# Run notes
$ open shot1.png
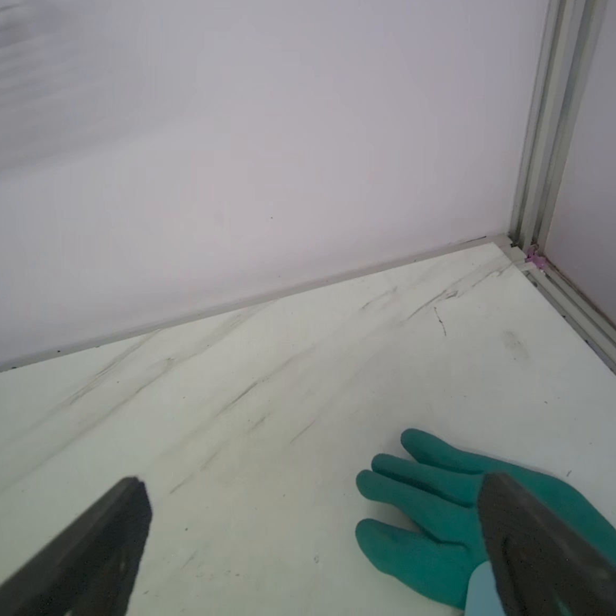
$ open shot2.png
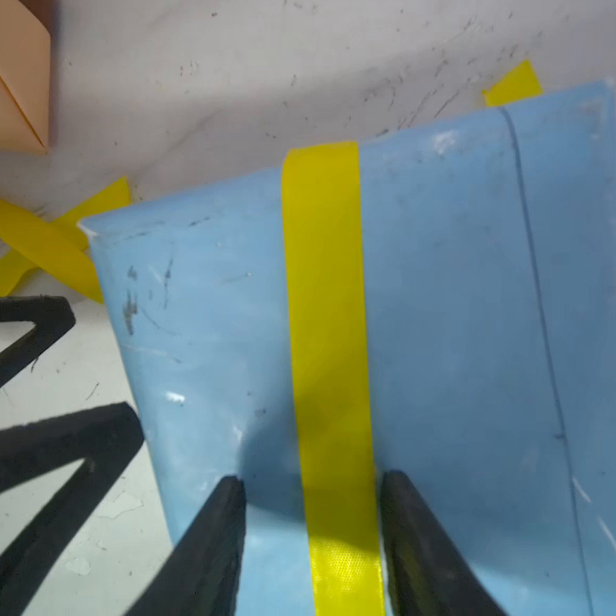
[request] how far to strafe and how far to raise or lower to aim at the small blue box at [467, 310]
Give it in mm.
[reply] 36 mm right, then 47 mm up
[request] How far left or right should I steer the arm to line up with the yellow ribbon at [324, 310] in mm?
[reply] 3 mm right
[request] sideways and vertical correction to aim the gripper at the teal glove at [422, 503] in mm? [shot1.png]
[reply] 72 mm right, then 128 mm down
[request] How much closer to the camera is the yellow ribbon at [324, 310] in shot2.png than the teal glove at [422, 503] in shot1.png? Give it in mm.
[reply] 140 mm
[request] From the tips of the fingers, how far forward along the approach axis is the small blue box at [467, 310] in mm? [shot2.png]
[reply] 11 mm
